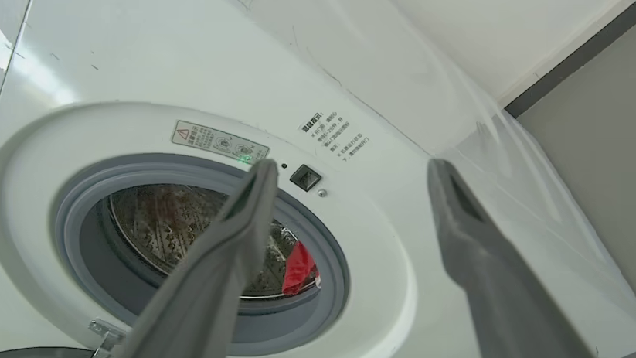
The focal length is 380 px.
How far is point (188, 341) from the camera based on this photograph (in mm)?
67

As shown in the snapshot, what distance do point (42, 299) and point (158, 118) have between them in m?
0.36

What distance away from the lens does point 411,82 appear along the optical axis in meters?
0.40

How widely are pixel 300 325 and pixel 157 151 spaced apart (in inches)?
11.50

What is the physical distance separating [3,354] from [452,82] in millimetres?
710

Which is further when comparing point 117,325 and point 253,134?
point 117,325

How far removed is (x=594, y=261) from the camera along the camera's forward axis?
44.2 cm

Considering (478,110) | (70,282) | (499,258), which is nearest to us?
(499,258)

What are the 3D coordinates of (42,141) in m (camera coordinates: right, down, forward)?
(-0.251, -0.034, 0.358)

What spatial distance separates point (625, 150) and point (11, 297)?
0.94 meters

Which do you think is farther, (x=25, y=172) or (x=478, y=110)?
(x=478, y=110)

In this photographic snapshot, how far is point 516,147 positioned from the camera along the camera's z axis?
594 millimetres

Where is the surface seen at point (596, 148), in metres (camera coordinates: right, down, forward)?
(0.510, -0.056, 0.655)

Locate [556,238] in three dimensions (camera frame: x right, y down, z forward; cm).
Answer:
(25.3, 6.3, 39.1)

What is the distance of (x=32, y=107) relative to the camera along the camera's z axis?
0.32 metres

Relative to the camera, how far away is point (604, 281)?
0.41m

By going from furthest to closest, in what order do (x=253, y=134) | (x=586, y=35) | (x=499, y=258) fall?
(x=586, y=35)
(x=253, y=134)
(x=499, y=258)

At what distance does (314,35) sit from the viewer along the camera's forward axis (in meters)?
0.29

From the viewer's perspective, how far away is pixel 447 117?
40.8 cm

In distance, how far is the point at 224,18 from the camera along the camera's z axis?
249mm

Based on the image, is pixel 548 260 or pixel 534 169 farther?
pixel 534 169

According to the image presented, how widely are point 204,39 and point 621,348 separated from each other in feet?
1.83

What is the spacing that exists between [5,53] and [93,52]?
0.245 ft
